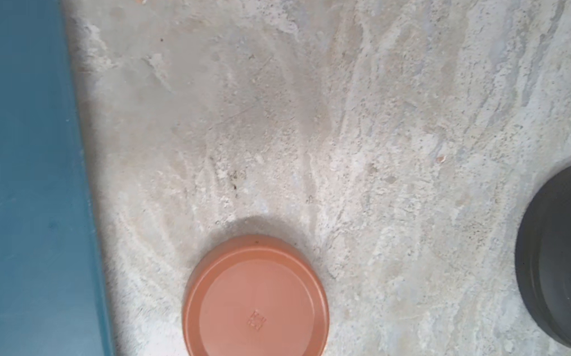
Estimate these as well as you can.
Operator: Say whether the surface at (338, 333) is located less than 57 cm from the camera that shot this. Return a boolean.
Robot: True
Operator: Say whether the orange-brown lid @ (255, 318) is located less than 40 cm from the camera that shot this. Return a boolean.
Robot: True
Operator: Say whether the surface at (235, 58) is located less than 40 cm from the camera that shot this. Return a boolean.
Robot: True
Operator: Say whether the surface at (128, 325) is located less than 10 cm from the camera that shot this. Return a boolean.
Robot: False
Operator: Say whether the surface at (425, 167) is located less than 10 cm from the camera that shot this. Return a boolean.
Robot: False
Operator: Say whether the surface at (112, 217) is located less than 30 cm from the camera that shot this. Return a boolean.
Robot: True
